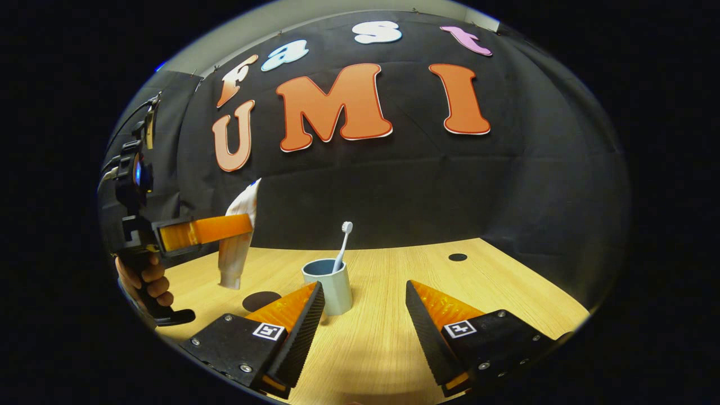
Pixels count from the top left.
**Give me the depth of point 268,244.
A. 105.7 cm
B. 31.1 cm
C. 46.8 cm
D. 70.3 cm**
D

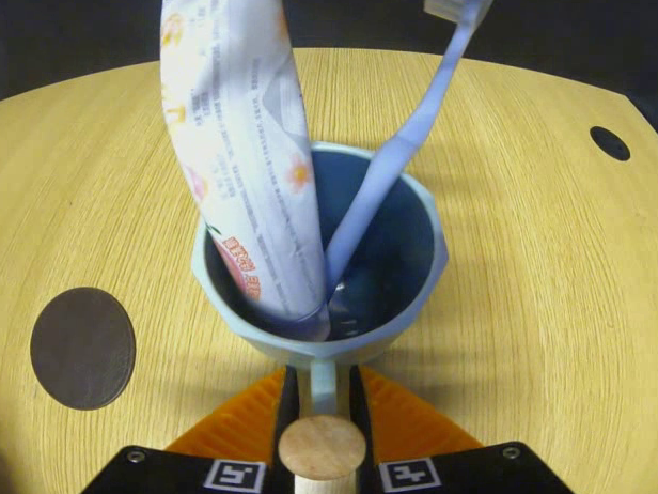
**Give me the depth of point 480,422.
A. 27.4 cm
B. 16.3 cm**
B

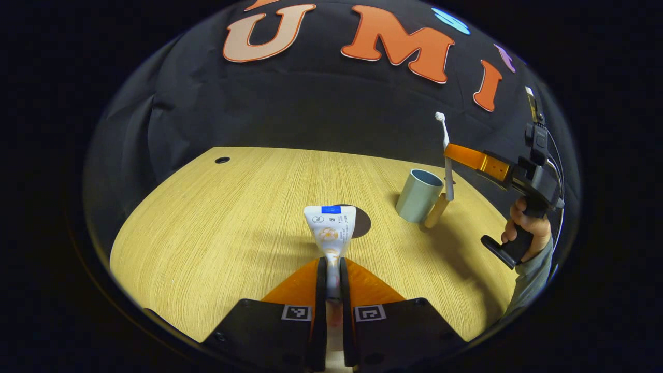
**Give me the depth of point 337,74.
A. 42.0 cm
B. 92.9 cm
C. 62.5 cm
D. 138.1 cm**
A

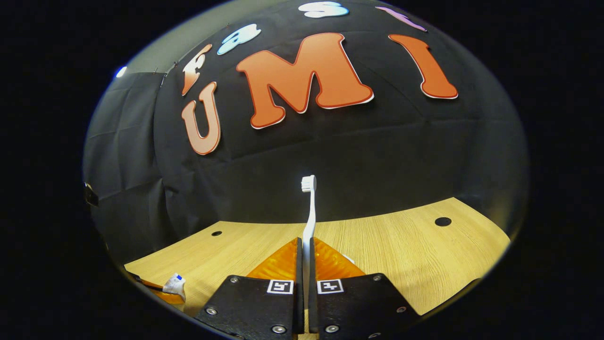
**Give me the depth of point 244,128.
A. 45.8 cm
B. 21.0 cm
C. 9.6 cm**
A

